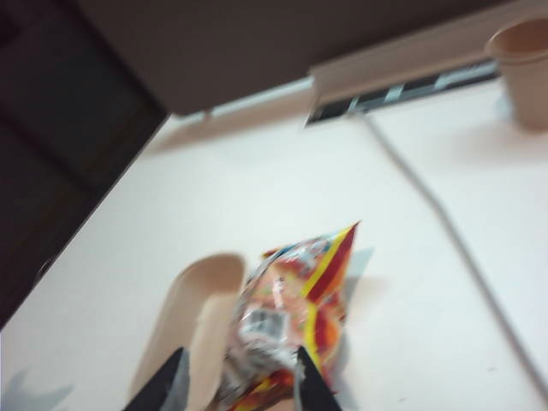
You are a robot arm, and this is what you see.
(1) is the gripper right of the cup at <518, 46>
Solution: no
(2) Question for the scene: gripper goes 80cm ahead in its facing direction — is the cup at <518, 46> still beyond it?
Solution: no
